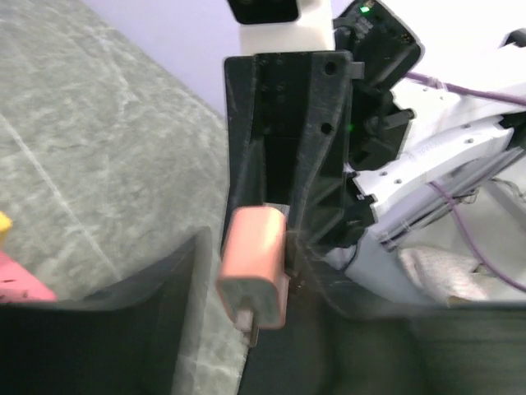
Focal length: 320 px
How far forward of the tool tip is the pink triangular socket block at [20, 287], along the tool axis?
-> 11 mm
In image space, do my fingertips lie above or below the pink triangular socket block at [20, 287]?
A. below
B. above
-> B. above
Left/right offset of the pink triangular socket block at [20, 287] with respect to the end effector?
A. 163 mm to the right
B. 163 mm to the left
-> B. 163 mm to the left
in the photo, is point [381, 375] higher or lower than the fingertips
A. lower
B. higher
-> A. lower
